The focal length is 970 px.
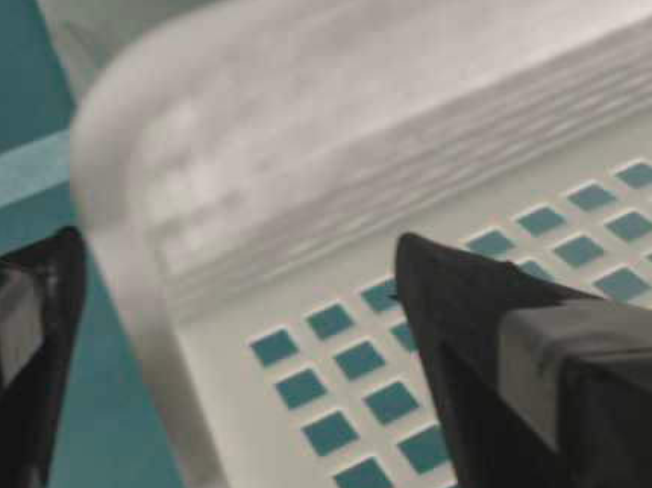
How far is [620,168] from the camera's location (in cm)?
26.3

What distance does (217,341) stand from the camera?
24.1cm

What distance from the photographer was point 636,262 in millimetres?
231

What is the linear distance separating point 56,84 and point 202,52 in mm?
122

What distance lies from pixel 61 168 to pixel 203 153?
33mm

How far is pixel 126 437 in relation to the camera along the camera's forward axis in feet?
0.873

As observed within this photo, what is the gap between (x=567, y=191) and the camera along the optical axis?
259mm

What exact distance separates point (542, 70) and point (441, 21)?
0.036m

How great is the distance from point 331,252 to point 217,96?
57 mm

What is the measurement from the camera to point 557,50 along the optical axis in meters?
0.259

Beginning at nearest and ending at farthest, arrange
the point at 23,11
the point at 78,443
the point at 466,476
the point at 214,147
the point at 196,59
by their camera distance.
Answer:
the point at 196,59 → the point at 466,476 → the point at 23,11 → the point at 214,147 → the point at 78,443

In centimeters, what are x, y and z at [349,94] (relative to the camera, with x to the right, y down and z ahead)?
(0.6, -3.7, 23.8)

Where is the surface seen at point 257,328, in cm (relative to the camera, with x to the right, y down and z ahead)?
(-1.7, 2.1, 24.1)

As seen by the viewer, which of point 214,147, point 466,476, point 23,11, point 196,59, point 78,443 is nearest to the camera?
point 196,59

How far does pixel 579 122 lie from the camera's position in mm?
273

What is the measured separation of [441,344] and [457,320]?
0.49 inches

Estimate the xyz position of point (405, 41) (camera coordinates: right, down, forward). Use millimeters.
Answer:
(20, -50, 238)

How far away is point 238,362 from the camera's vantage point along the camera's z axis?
23.4cm

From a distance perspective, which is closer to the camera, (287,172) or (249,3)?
(249,3)

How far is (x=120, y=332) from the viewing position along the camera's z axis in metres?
0.245

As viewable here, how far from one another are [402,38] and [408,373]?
82mm

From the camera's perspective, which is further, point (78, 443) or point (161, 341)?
point (78, 443)

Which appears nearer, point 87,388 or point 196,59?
point 196,59
